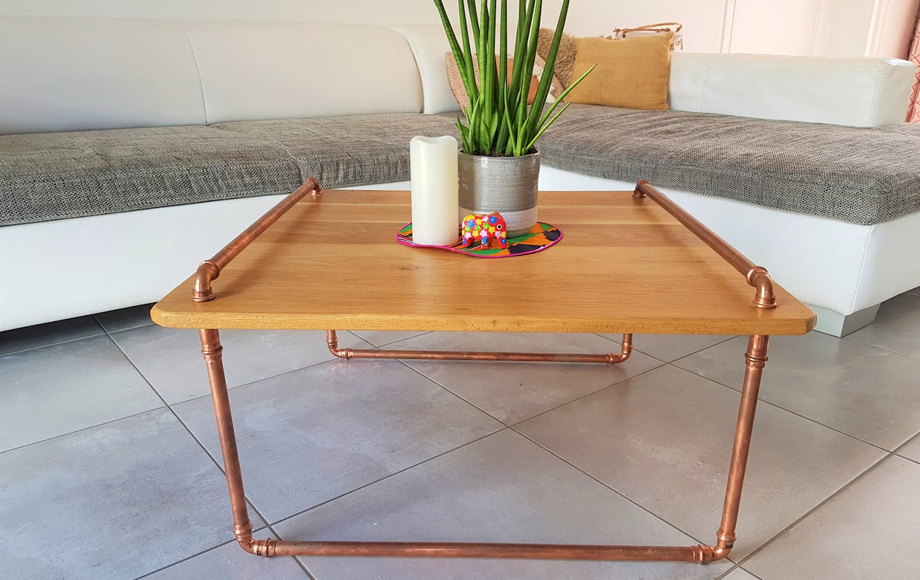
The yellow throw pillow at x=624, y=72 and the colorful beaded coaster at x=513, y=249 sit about 6 ft from each other.
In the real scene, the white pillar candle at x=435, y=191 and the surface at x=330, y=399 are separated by 2 ft, point to point.
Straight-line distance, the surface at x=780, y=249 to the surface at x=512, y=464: 3 ft.
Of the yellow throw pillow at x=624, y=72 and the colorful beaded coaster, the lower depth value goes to the colorful beaded coaster.
